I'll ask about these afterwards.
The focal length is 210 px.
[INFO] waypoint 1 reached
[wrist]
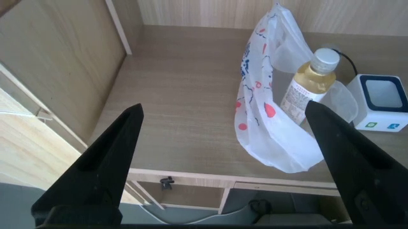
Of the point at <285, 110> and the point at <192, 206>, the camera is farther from the point at <192, 206>.
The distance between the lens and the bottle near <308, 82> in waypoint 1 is 356 millimetres.
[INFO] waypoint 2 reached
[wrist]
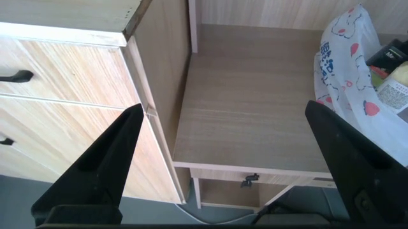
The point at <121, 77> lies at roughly 279 millimetres from the camera.
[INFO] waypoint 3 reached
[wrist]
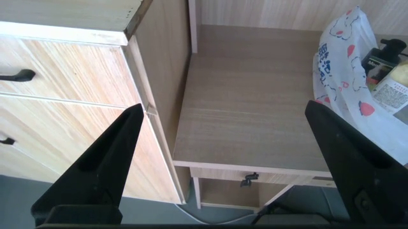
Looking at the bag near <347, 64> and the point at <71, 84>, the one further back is the bag near <347, 64>.
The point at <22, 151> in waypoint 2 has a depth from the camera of 674 millimetres.
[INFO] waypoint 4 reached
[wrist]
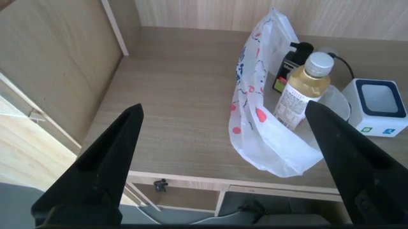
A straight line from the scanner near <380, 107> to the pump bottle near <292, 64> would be 199 millimetres long.
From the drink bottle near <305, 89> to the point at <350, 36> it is 452 millimetres.
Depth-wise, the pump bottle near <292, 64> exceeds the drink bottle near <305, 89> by 88 millimetres.
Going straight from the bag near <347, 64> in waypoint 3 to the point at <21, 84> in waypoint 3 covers 607 millimetres.
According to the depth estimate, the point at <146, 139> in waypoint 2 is 431 millimetres from the camera.
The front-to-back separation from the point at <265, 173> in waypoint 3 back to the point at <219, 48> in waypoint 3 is 159 millimetres.
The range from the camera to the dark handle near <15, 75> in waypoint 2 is 300 millimetres.
